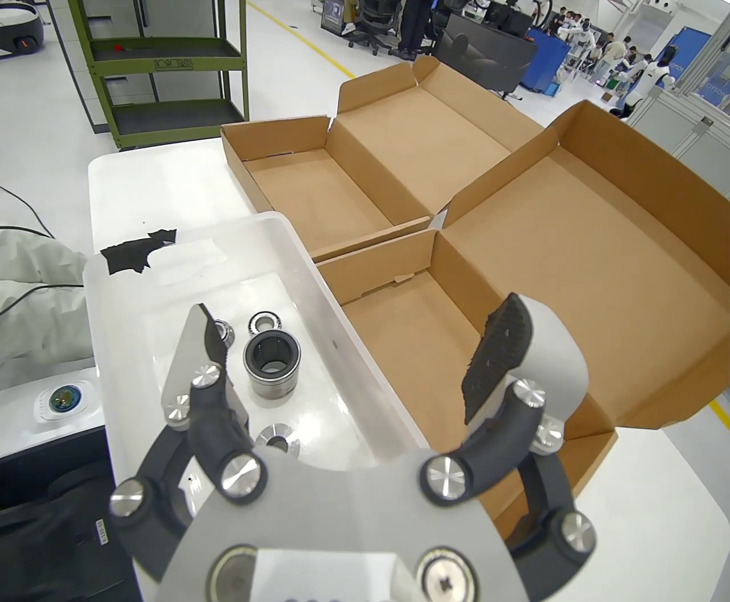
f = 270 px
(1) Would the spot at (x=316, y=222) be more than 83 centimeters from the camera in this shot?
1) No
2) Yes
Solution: 1
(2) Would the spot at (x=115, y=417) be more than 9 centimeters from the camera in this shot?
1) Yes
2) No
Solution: 1
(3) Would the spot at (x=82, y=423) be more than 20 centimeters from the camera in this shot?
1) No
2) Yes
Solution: 2
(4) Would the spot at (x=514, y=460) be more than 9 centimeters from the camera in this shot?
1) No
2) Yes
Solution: 1
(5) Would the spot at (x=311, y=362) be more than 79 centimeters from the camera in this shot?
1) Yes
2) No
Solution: 2
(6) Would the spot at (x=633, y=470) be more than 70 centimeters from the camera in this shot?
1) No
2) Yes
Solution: 1
